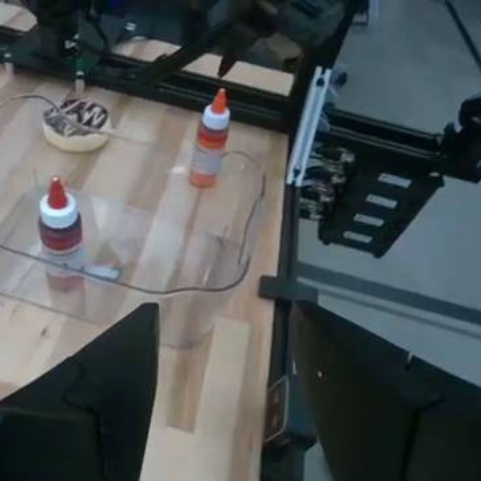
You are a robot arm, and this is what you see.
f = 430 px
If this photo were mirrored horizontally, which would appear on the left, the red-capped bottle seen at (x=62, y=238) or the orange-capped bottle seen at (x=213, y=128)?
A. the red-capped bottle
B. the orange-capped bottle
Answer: B
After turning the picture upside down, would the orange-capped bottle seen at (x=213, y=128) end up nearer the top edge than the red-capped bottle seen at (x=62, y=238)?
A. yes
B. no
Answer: B
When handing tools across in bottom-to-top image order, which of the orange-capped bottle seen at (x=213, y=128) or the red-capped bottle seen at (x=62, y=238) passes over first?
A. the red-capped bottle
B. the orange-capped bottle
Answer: A
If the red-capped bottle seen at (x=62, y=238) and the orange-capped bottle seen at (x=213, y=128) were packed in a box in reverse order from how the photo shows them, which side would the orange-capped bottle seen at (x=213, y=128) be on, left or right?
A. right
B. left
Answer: B
